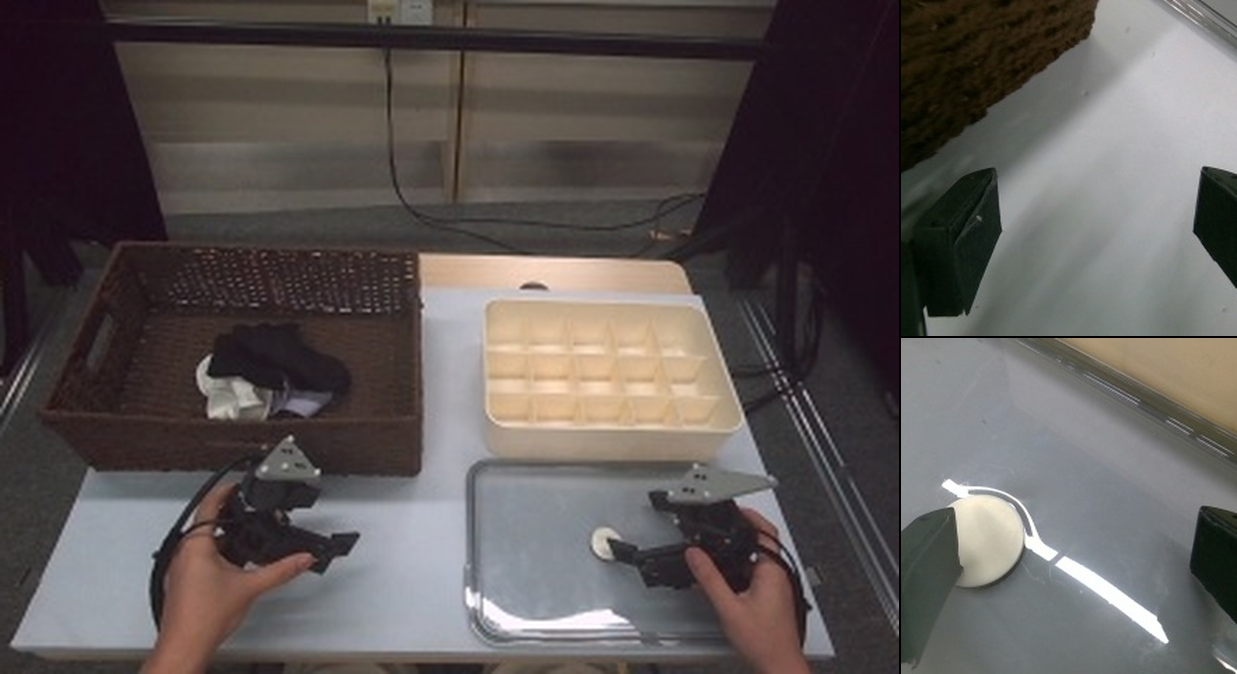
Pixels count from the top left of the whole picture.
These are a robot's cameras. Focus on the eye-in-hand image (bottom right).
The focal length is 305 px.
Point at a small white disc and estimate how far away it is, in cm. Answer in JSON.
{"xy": [992, 539], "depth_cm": 11.0}
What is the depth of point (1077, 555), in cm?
11.0
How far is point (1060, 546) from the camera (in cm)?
11.2
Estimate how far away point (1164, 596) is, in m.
0.102
